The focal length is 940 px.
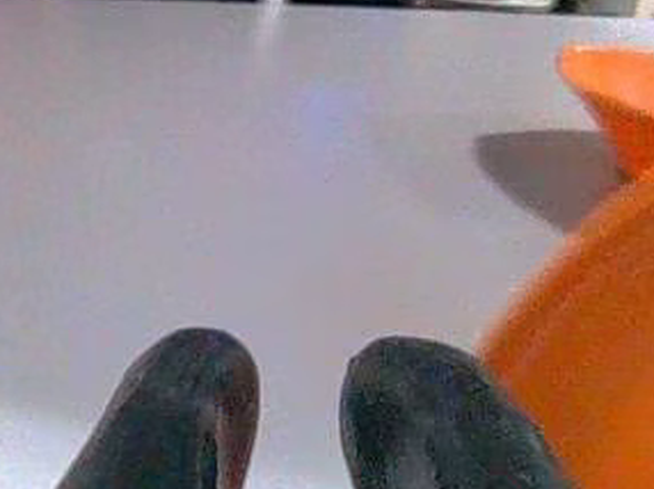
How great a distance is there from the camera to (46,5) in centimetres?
79.8

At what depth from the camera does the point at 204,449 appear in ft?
0.239

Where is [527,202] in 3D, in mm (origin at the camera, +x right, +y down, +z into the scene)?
(105, -21, 510)

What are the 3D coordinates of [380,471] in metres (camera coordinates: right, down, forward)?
(0.005, 0.021, 0.084)

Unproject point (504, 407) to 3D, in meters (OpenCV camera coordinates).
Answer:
(0.015, 0.014, 0.079)

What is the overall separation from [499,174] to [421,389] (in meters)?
0.471

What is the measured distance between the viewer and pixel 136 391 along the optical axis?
3.21 inches

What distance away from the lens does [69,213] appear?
42.8 centimetres

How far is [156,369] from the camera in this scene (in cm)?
8.6

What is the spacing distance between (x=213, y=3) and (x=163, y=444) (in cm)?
84.4

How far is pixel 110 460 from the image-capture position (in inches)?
2.76

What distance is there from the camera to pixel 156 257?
399 mm

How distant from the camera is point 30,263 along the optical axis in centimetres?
37.7

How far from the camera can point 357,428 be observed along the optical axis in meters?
0.093
